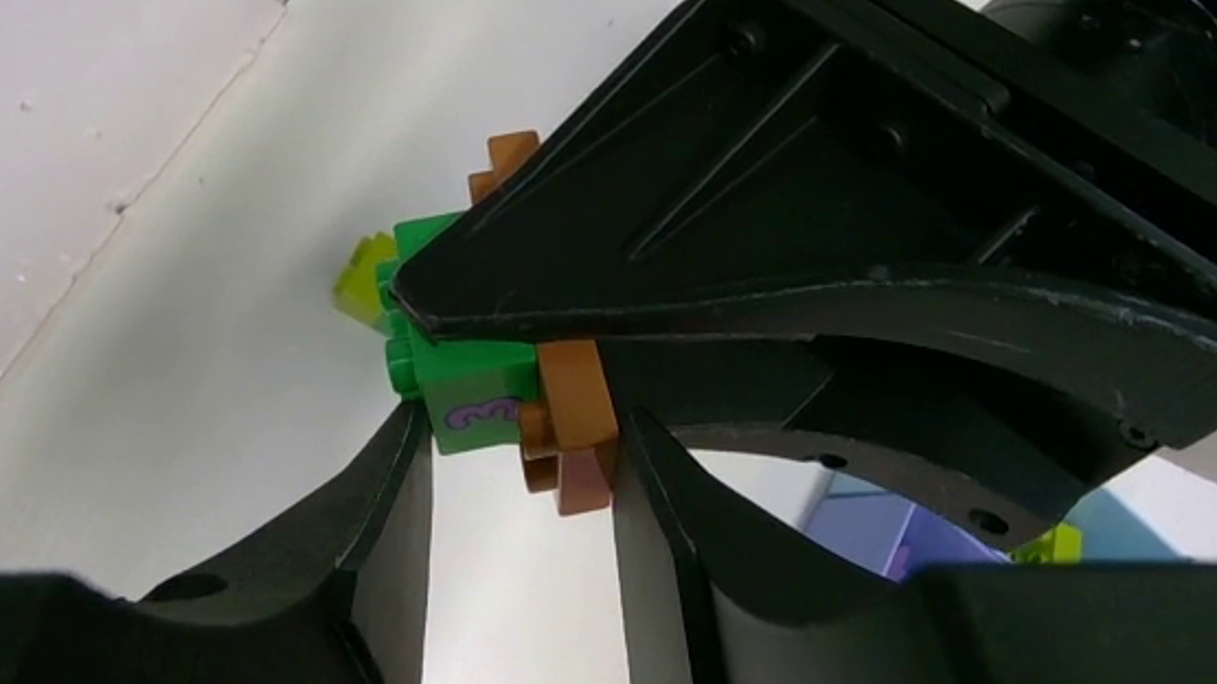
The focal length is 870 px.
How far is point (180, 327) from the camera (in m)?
0.36
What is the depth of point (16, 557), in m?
0.32
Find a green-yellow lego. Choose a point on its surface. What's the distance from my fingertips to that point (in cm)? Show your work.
Where the fingertips would meet: at (523, 434), depth ≈ 14.9 cm
Green-yellow lego: at (356, 288), depth ≈ 36.6 cm
Forward = object depth - fingertip depth = 36.6 - 14.9 = 21.7 cm
Right of the fingertips ≈ -7.5 cm
Down from the fingertips ≈ -3.0 cm
Total distance = sqrt(forward^2 + right^2 + down^2) = sqrt(21.7^2 + (-7.5)^2 + (-3.0)^2) = 23.2 cm
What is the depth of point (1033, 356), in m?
0.12
